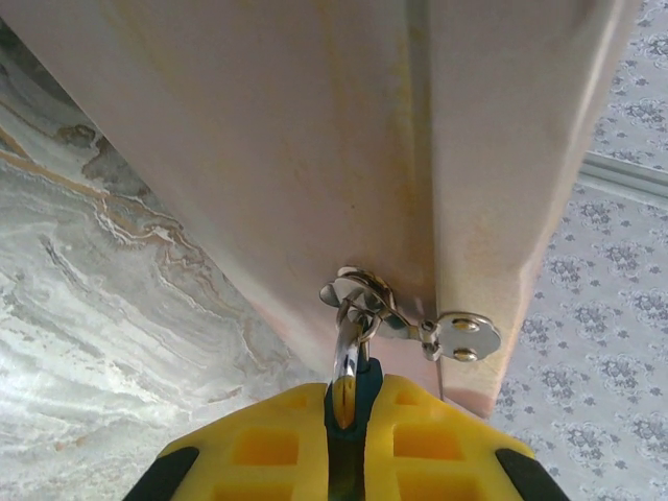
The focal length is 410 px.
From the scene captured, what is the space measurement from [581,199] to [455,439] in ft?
2.57

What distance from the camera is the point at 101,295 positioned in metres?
0.15

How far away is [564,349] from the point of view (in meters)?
0.63

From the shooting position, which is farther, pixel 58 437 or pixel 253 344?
pixel 253 344

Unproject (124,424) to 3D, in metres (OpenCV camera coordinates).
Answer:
(-0.092, 0.077, 0.180)

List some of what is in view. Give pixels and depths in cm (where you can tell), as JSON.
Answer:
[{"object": "tiny blue padlock", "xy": [367, 382], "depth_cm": 8.5}, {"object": "metal hasp", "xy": [459, 336]}]

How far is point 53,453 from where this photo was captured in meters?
0.16

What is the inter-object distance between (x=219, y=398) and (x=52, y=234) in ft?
0.46

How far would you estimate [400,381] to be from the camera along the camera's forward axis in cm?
8.7

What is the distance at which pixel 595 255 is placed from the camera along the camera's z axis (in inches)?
26.42

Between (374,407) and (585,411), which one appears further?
(585,411)

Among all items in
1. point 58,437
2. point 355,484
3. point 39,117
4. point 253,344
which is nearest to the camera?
point 355,484

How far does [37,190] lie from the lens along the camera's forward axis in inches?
4.57

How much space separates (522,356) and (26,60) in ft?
2.28

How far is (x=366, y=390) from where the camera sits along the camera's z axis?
0.274ft

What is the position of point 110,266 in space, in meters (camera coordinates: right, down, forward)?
(-0.079, 0.006, 0.144)

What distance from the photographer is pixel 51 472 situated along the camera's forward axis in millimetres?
160
